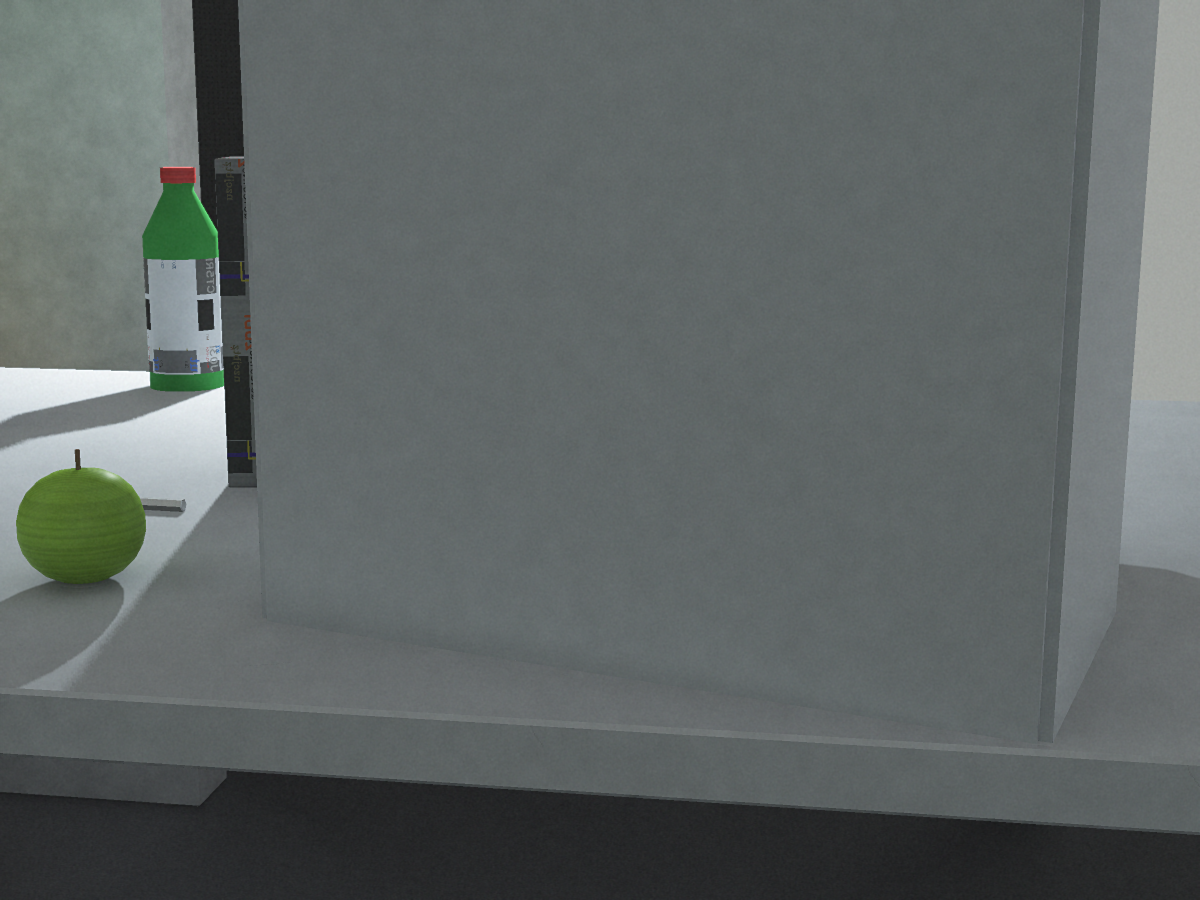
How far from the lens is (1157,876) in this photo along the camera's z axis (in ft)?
7.827

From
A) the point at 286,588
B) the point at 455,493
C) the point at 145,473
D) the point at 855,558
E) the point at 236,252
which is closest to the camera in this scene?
the point at 855,558

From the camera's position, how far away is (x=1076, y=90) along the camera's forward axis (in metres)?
0.551

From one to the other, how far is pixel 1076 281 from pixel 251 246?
1.178ft

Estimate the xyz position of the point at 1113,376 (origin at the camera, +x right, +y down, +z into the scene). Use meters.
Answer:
(0.217, -0.031, 0.673)

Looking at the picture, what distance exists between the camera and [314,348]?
705mm

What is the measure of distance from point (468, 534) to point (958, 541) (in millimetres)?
212

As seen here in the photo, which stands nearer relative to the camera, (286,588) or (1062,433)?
(1062,433)

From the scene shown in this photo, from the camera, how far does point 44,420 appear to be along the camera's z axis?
1.246 metres

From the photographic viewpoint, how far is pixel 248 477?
3.335ft

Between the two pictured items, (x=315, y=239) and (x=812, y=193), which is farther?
(x=315, y=239)

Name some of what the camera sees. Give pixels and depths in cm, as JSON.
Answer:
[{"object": "bottle", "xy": [182, 289], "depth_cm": 136.7}]

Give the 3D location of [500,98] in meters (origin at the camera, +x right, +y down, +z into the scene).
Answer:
(-0.040, -0.142, 0.645)

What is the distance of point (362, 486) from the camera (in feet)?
2.320

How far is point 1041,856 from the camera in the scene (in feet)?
8.037

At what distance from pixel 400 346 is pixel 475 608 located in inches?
4.66

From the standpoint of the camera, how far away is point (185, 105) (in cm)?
245.8

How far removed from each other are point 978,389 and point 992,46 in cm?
12.2
